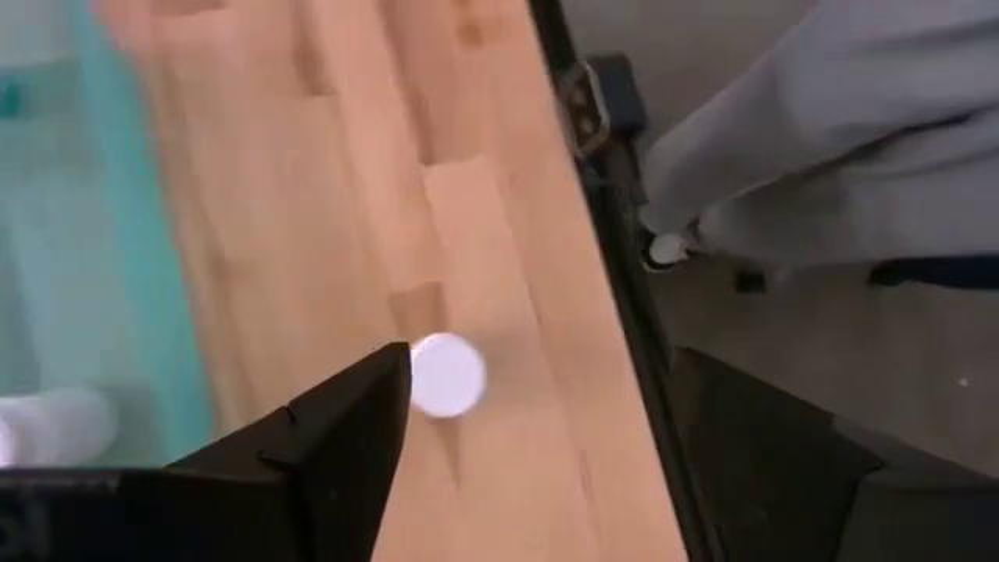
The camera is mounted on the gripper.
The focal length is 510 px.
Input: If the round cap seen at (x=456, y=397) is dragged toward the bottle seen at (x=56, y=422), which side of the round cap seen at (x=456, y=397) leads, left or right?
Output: left
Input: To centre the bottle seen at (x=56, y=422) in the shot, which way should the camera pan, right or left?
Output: left
